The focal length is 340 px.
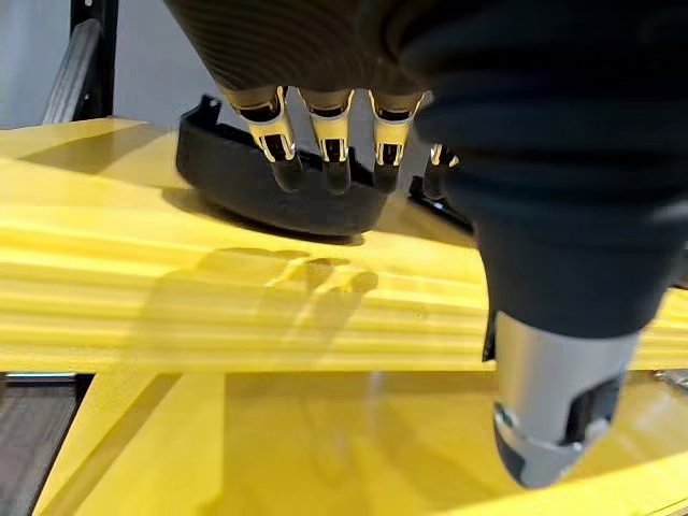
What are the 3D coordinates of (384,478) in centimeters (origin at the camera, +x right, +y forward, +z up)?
(4.3, 43.5, -26.0)

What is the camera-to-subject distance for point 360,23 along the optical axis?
0.06m

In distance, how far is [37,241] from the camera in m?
0.11

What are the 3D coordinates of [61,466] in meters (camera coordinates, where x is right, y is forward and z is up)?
(-0.280, 0.324, -0.183)

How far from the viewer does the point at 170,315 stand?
0.13 meters

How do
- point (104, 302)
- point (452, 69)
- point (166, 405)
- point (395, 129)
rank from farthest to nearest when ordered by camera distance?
point (166, 405)
point (395, 129)
point (104, 302)
point (452, 69)

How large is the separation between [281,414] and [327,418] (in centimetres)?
6.8

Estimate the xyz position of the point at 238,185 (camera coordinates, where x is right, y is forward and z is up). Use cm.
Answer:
(-6.2, 18.5, 5.0)

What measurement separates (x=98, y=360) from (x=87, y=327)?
1.4 cm

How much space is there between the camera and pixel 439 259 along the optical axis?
232mm

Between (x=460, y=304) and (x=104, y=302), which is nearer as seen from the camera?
(x=104, y=302)

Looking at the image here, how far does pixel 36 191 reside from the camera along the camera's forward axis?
14.6 cm

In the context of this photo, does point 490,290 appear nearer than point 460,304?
Yes

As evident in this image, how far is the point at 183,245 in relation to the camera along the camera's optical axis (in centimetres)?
13.6

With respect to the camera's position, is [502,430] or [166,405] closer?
[502,430]

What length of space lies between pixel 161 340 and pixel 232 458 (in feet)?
1.07

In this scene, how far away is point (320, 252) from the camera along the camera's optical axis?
0.580 ft

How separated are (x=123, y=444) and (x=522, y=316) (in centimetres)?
44.3

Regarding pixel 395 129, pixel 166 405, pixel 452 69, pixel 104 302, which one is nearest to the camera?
pixel 452 69

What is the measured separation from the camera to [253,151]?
17.7 cm

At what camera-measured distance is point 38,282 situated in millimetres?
108

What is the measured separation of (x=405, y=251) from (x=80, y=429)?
1.306ft

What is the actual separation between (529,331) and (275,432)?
44.9 cm
